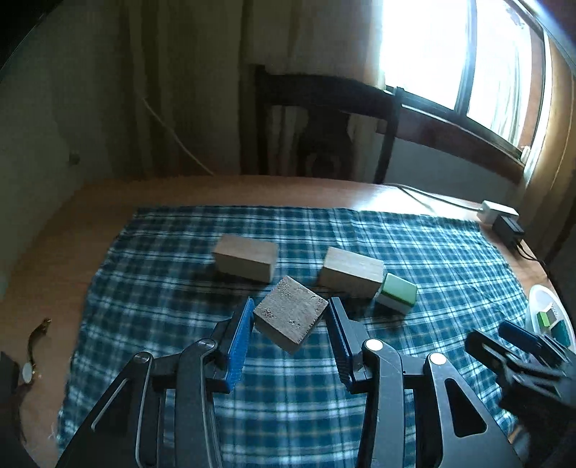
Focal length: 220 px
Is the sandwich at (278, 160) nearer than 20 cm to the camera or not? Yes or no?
no sandwich in view
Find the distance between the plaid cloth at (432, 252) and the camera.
around 27.1 cm
